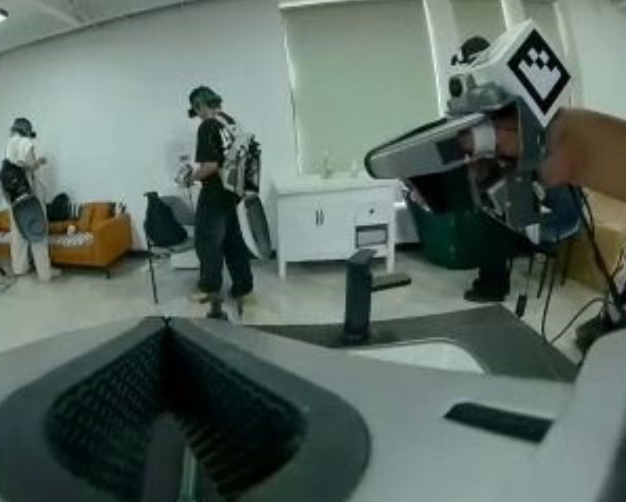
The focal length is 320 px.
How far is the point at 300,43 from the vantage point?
303.9 centimetres

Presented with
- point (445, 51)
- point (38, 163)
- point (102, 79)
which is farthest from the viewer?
point (445, 51)

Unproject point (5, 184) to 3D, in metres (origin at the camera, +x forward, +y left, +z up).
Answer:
(2.024, 2.836, 0.465)

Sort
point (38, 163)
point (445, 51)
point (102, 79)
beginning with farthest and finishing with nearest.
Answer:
point (445, 51) → point (102, 79) → point (38, 163)

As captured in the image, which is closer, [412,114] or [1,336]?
[1,336]

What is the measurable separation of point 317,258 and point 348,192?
0.670 m

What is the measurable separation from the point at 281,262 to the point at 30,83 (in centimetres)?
379.9

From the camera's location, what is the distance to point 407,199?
10.851ft

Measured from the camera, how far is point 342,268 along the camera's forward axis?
3.366 metres

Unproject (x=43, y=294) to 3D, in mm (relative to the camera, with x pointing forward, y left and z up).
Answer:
(2297, 2373, -571)

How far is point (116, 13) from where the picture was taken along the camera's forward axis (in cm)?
230.9

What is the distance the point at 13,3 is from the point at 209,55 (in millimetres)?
2341

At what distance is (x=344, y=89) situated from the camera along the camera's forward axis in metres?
3.286

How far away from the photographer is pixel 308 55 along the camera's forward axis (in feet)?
10.174

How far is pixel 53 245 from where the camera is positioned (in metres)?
2.598

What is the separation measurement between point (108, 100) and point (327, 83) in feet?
8.260

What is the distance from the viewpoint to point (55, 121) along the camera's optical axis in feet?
8.919

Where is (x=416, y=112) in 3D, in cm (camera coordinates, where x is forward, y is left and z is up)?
(351.7, -122.3, 143.9)

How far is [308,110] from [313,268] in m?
1.639

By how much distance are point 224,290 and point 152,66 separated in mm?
2515

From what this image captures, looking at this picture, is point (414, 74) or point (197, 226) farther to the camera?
point (414, 74)

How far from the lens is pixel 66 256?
2650 millimetres
